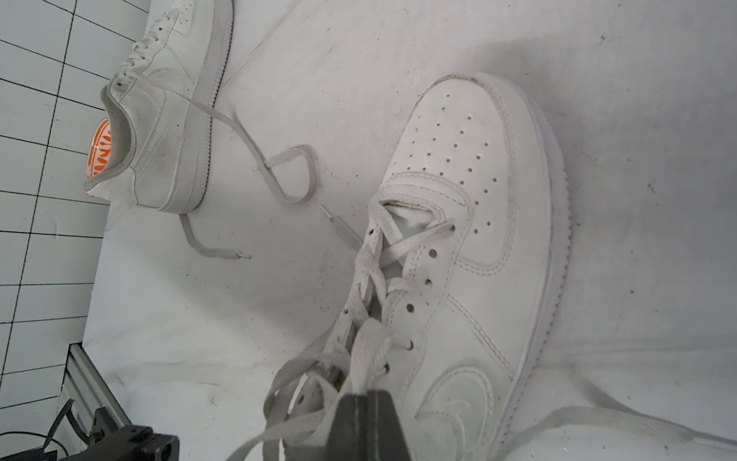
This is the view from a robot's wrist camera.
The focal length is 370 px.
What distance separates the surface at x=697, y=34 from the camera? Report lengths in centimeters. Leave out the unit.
17.0
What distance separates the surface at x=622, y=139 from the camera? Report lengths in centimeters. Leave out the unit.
18.5
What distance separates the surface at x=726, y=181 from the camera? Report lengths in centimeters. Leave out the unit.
16.1
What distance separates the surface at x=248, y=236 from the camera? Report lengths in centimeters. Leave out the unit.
38.3
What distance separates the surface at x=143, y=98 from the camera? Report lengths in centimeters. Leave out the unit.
38.6
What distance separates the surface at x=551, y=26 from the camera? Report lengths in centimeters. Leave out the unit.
21.0
